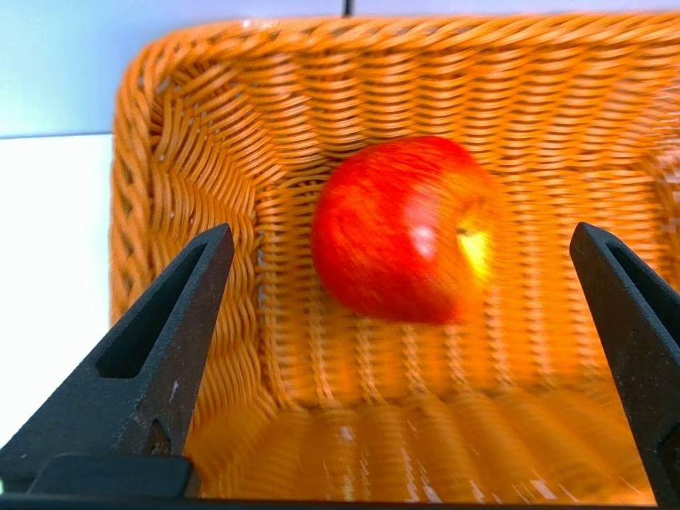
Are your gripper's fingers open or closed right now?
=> My gripper's fingers are open, with a wide gap between them.
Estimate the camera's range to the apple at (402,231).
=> About 166 millimetres
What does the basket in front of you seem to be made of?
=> It seems to be made of woven wicker or a plastic imitation of it.
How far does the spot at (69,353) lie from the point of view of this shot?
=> About 240 millimetres
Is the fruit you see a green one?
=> No, it's mostly red.
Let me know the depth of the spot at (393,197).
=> About 168 millimetres
